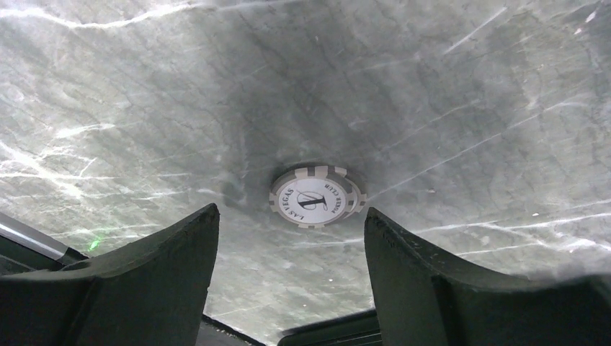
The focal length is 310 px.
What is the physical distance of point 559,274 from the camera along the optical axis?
0.205 meters

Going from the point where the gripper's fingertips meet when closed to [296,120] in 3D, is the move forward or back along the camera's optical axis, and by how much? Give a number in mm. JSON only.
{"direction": "back", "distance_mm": 26}

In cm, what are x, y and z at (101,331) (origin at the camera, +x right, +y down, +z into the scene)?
(-4.1, 3.2, 6.2)

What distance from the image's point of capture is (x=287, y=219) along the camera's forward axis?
0.512 ft

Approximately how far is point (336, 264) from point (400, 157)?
0.301ft

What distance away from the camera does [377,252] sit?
12.1 cm

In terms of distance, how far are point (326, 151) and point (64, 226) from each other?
0.511 ft

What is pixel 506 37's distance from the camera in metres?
0.100

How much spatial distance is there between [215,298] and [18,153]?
15.4 centimetres

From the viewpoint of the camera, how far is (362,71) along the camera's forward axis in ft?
0.355

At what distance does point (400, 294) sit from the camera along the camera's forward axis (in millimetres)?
94

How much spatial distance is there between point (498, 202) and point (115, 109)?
18.0 centimetres

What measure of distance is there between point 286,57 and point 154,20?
1.69 inches

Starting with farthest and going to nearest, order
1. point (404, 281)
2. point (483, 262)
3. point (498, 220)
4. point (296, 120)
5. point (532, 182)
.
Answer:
1. point (483, 262)
2. point (498, 220)
3. point (532, 182)
4. point (296, 120)
5. point (404, 281)

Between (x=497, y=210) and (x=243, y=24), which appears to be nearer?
(x=243, y=24)

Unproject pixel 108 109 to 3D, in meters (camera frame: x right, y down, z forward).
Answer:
(-0.077, -0.025, 0.120)

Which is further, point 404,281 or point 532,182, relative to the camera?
point 532,182

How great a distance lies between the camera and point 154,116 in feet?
0.401

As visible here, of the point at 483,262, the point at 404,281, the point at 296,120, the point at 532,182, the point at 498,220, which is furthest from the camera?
the point at 483,262

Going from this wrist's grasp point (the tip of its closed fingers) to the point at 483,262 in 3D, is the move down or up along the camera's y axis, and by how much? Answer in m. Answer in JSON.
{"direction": "down", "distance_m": 0.038}

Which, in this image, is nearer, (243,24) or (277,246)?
(243,24)

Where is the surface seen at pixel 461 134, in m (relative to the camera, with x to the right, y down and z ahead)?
(0.064, -0.017, 0.127)

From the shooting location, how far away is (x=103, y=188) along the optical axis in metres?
0.152

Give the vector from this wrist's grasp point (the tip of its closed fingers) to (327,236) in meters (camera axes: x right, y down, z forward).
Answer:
(0.019, 0.017, 0.028)

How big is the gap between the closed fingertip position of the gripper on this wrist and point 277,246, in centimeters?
4.4

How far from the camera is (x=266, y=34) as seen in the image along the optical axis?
0.100 m

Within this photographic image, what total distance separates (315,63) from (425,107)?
46mm
